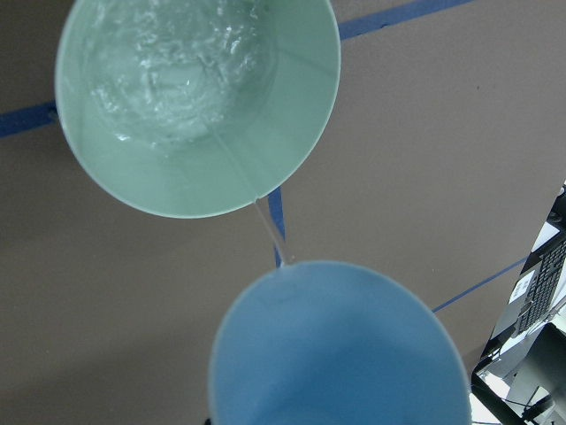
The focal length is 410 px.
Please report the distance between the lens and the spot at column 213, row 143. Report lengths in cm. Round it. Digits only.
21
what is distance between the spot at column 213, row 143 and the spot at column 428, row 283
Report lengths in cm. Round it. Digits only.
35
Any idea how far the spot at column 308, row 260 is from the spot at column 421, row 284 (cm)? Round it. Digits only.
20
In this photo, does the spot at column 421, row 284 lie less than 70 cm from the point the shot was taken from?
Yes.
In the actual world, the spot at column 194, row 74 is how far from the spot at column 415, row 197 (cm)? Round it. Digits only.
24
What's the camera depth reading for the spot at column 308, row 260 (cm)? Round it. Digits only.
33
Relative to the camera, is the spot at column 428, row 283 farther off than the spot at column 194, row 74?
Yes.
